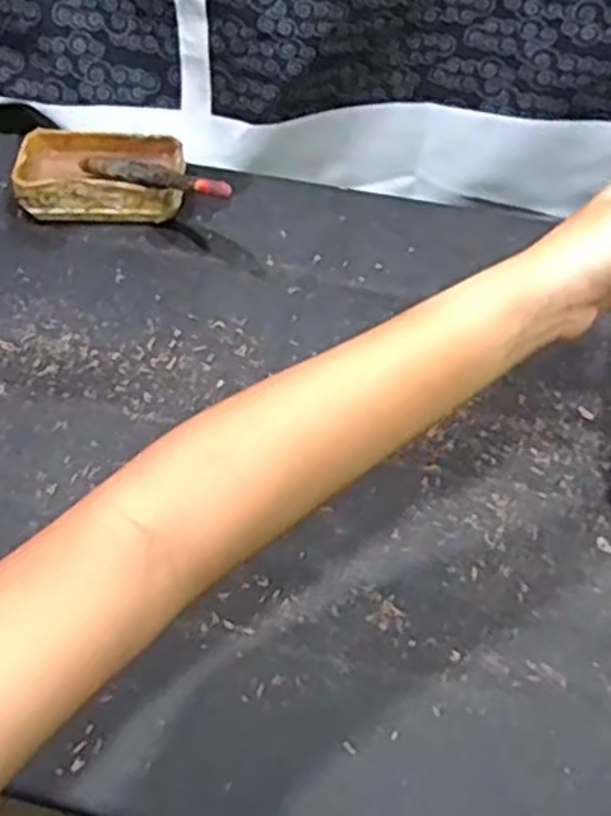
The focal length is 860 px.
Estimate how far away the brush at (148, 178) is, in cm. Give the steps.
Edges: (82, 163), (232, 190)
Real size across the view: about 11.4 cm
Apparent size = sqrt((232 - 82)^2 + (190 - 163)^2) = 152 px
Distance = focal length * real size / apparent size = 860 * 11.4 / 152 = 64.5 cm
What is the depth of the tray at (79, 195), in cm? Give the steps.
Edges: (9, 182), (181, 192)
Real size across the view: about 13.9 cm
Apparent size = sqrt((181 - 9)^2 + (192 - 182)^2) = 172 px
Distance = focal length * real size / apparent size = 860 * 13.9 / 172 = 69.5 cm
